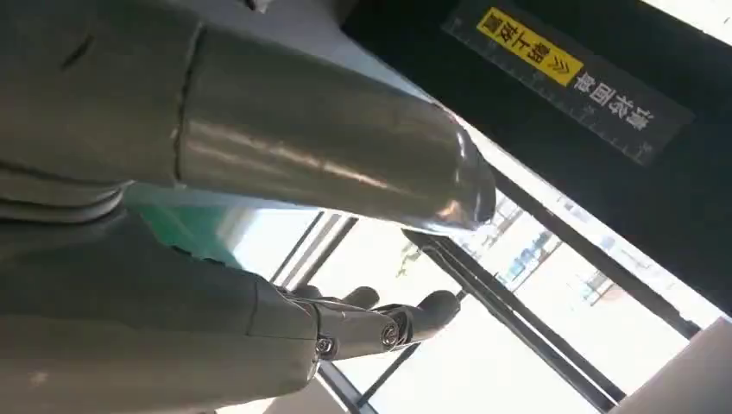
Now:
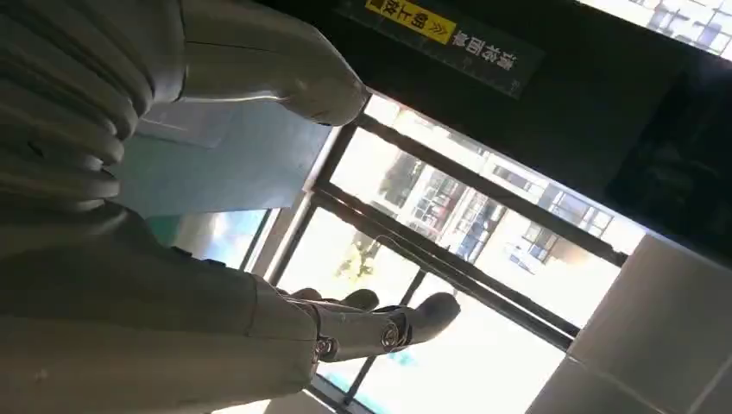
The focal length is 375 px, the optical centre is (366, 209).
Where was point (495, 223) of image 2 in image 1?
[548, 254]
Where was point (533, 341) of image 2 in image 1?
[565, 387]
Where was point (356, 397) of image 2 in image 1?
[370, 400]
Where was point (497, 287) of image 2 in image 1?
[537, 323]
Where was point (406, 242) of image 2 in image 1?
[450, 258]
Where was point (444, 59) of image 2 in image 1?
[558, 104]
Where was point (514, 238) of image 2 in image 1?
[566, 274]
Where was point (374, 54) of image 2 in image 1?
[476, 83]
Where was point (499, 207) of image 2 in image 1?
[555, 239]
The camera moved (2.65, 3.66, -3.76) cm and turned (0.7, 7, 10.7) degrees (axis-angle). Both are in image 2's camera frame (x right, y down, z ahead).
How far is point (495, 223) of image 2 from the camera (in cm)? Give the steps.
Match in image 1: (548, 254)
Lens distortion: small
Without the rotation = (548, 254) rotated by (-0.7, -7, -10.7) degrees = (500, 227)
Parallax in x = 500 - 495 = 5 px, too small to triangulate
Depth ≈ 245.1 cm
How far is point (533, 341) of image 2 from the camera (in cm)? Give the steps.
Match in image 1: (565, 387)
Lens distortion: small
Without the rotation = (565, 387) rotated by (-0.7, -7, -10.7) degrees = (538, 348)
Parallax in y = 348 - 341 = 7 px, too small to triangulate
Depth ≈ 232.3 cm
